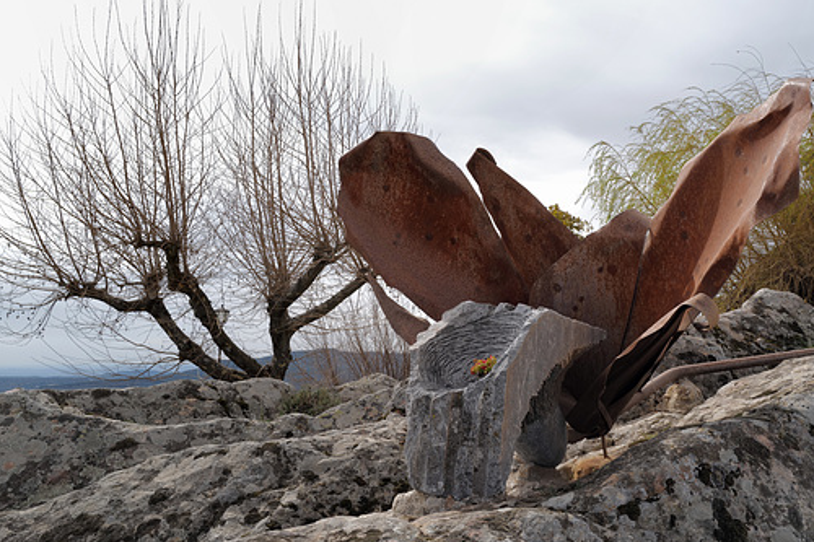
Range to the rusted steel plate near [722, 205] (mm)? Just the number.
3052

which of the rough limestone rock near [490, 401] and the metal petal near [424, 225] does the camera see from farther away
metal petal

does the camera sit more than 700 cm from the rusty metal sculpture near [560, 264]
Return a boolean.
False

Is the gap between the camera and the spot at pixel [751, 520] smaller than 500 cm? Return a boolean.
True

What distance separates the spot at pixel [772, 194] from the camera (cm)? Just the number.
268.6

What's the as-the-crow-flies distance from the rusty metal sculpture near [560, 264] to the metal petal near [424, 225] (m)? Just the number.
0.696

